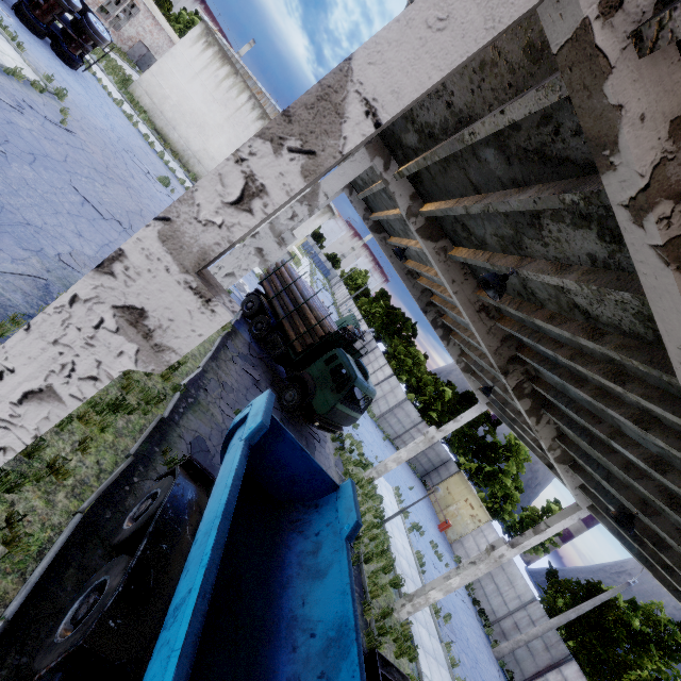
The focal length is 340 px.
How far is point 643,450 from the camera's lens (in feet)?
21.5

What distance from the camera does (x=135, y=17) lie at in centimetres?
3384

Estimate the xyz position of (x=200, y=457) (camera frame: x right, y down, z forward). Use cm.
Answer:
(-354, 295, 862)

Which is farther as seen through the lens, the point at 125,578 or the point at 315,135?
the point at 125,578

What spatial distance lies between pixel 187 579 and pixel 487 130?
225 inches

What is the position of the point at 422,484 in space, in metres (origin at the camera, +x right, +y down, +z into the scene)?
(8.07, 14.11, 33.31)

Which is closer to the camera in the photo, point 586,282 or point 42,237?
point 586,282

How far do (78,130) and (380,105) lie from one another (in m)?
18.5

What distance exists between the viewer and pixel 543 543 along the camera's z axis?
3825 cm

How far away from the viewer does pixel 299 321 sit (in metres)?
15.9

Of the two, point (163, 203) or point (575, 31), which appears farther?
point (163, 203)

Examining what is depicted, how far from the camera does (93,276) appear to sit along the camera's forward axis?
215 cm

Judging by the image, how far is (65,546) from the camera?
505cm

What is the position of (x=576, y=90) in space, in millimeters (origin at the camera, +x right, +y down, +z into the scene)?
(1561, -1653, 2256)

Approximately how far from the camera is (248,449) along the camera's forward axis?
16.8 feet

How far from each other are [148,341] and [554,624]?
26.7 meters

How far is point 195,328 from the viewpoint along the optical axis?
7.59 feet

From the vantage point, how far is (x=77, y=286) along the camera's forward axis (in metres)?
2.16

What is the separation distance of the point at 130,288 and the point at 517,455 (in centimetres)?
4006

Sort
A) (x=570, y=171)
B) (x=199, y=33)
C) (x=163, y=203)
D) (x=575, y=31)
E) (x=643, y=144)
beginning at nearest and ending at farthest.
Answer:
1. (x=575, y=31)
2. (x=643, y=144)
3. (x=570, y=171)
4. (x=163, y=203)
5. (x=199, y=33)

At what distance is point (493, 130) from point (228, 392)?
1071 cm

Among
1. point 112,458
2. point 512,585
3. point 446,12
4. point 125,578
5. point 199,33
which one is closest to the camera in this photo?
point 446,12

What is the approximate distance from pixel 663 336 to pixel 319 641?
557 centimetres
